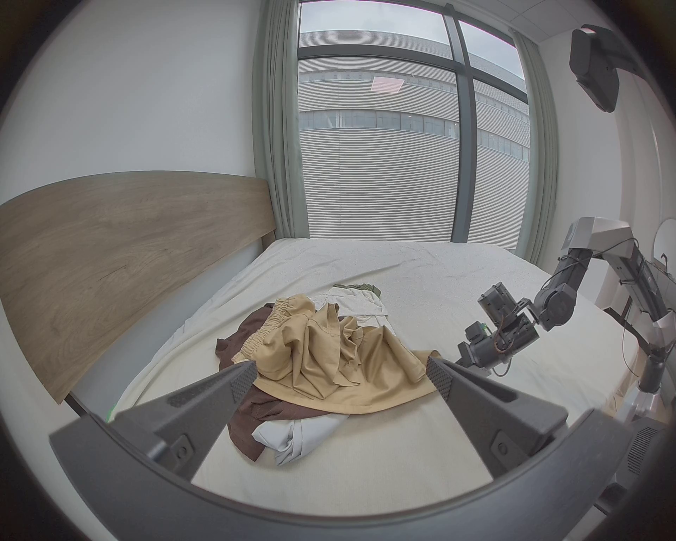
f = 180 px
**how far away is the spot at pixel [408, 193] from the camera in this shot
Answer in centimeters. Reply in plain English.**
Approximately 139.5 cm.

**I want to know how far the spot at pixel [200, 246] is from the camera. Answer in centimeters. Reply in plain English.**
It's 59.5 cm away.

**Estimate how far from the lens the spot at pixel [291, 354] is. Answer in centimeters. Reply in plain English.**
Approximately 29.3 cm.

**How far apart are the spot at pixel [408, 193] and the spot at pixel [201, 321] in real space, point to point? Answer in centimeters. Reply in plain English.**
~158.6 cm

